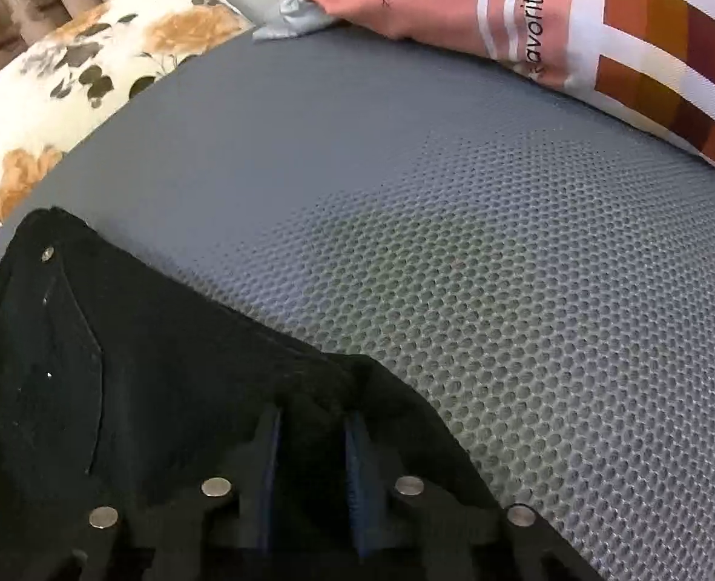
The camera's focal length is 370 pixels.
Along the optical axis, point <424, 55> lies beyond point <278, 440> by 207 mm.
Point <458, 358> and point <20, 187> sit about 663 mm from each other.
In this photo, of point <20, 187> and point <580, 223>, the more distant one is point <20, 187>.
